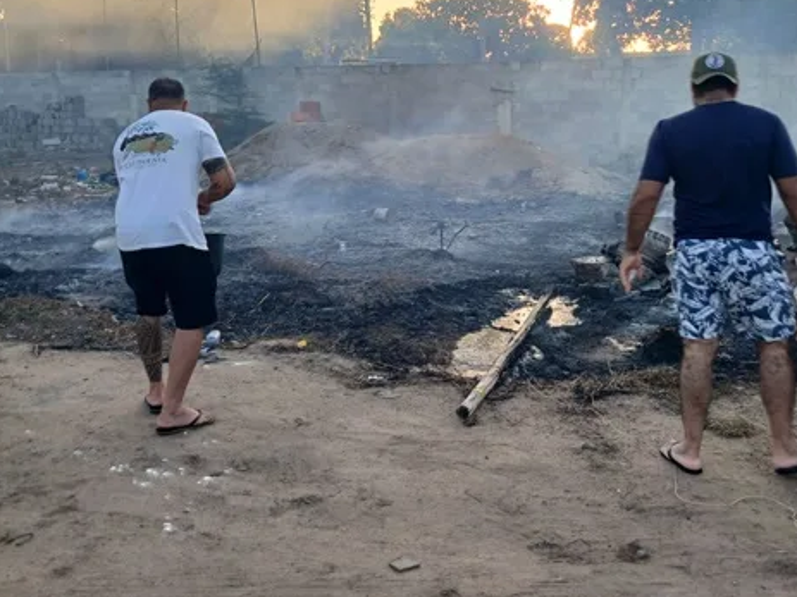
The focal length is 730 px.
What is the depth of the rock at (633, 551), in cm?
262.5
